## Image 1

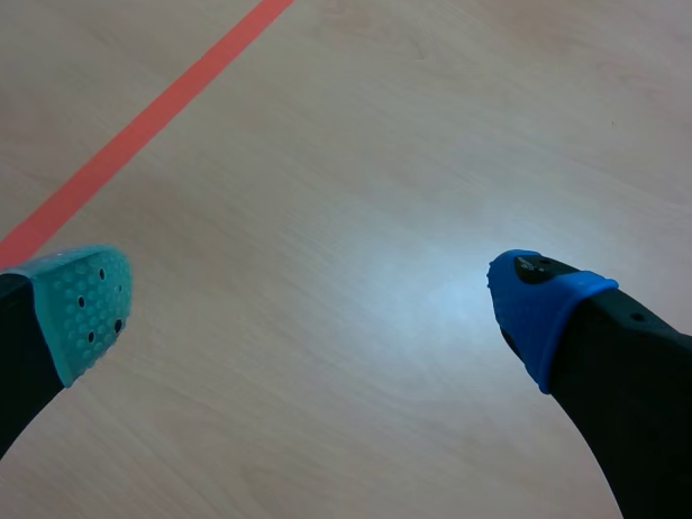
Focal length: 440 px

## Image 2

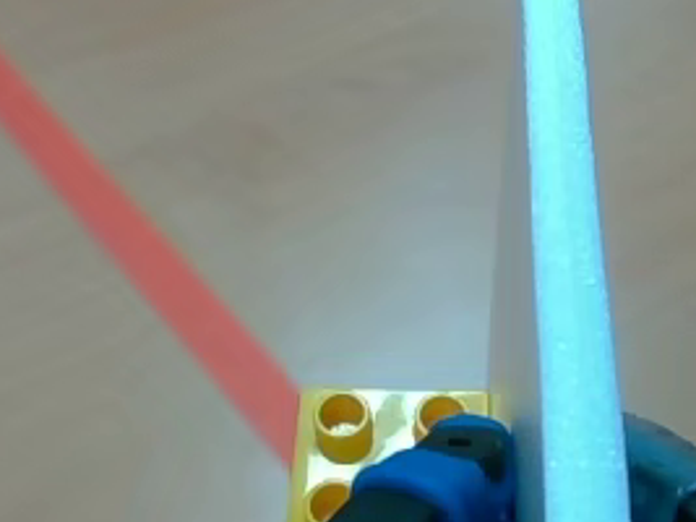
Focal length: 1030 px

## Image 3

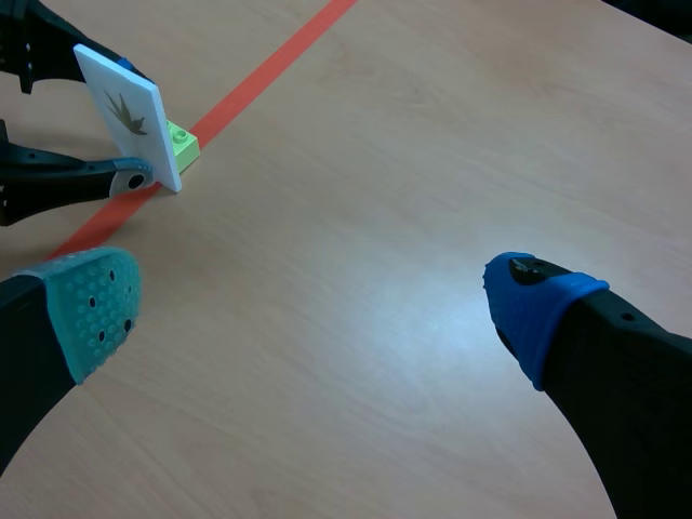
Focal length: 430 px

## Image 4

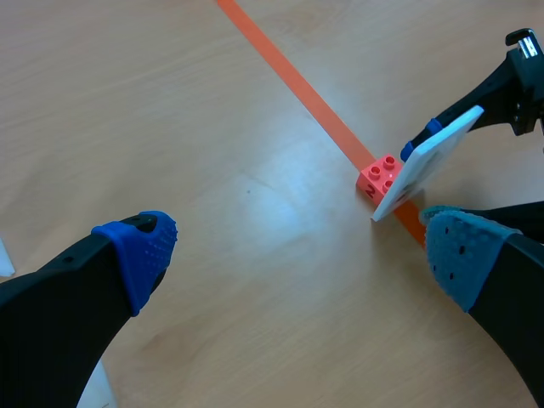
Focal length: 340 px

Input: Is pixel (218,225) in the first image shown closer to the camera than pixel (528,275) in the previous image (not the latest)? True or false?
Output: False
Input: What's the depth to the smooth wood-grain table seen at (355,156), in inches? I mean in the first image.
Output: 12.8 in
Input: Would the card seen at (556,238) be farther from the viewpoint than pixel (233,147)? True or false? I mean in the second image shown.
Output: False
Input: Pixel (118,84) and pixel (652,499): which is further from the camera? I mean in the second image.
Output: Pixel (118,84)
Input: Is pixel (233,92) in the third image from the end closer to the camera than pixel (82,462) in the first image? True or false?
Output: False
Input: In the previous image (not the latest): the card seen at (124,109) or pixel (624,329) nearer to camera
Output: Pixel (624,329)
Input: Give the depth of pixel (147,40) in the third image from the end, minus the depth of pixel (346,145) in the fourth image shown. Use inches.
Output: 6.1 in
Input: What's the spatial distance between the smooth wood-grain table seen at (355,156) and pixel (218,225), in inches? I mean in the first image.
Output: 4.4 in
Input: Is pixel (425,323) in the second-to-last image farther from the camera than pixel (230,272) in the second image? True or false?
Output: False
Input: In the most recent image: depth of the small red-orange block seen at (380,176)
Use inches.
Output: 10.1 in
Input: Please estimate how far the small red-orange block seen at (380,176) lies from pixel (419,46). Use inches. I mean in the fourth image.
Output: 6.8 in
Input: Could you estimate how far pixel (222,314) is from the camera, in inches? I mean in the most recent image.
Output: 9.2 in
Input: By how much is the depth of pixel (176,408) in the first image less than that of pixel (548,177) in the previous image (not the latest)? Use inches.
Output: 4.8 in
